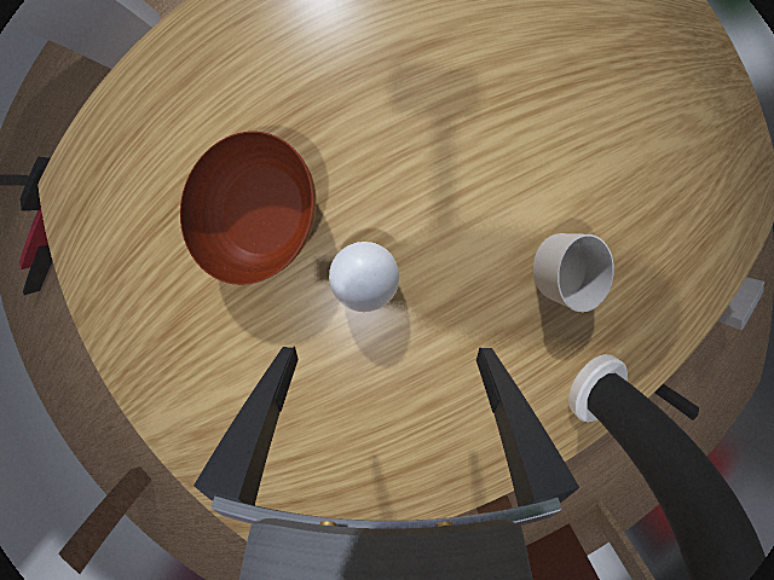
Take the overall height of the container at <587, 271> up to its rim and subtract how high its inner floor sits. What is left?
4.3 cm
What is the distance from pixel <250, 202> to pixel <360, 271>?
13.5 cm
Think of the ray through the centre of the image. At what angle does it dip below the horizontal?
79°
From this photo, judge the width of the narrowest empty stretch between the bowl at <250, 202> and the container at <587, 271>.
20.3 cm
